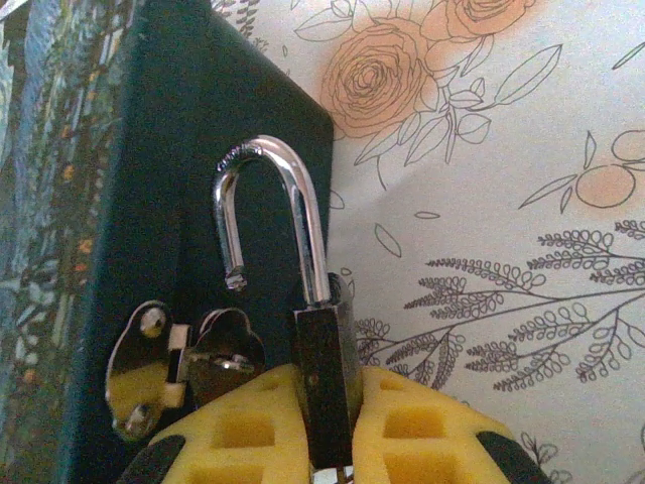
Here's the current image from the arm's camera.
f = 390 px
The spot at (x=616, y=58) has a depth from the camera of 97 mm.
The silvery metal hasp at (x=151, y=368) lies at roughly 69 mm from the camera.
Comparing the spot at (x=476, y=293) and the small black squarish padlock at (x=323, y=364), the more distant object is the spot at (x=476, y=293).
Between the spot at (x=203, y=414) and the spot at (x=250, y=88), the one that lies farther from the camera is the spot at (x=250, y=88).
